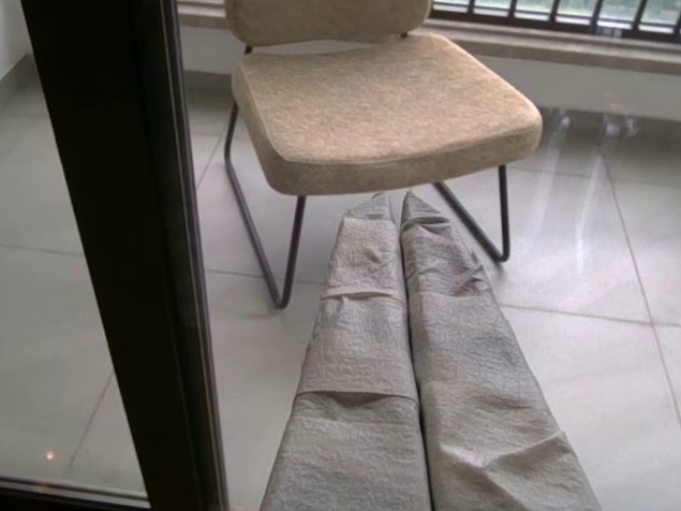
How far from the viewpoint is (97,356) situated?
146.5 centimetres

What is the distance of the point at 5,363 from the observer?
1.455 meters

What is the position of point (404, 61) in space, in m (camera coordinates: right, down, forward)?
(0.158, -0.464, 1.703)

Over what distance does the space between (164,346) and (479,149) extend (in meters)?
0.909

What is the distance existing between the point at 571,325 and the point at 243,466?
0.795 meters

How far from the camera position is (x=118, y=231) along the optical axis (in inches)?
25.41

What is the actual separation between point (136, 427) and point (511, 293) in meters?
1.042

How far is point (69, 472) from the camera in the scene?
1276 millimetres

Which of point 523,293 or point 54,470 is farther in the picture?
point 523,293

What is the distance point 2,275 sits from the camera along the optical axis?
5.352 ft

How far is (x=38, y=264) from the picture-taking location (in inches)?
65.57

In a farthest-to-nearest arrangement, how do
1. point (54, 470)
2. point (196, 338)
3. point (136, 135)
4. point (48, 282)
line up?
point (48, 282) → point (54, 470) → point (196, 338) → point (136, 135)

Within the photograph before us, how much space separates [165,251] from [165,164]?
0.317 feet

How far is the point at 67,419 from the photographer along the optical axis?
1364 mm

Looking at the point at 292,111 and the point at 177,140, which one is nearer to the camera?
the point at 177,140

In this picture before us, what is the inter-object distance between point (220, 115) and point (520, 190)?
907 mm

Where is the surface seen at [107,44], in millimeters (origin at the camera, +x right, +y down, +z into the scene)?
(-175, -157, 525)

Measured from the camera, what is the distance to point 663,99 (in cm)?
204.4

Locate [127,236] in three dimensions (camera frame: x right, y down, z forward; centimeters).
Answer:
(-19.8, -1.5, 65.0)

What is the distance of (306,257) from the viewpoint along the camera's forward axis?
1.722 meters

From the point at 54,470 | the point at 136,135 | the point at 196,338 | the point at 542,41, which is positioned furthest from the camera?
the point at 542,41

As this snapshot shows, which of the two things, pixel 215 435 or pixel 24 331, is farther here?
pixel 24 331

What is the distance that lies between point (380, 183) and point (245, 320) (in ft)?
1.589
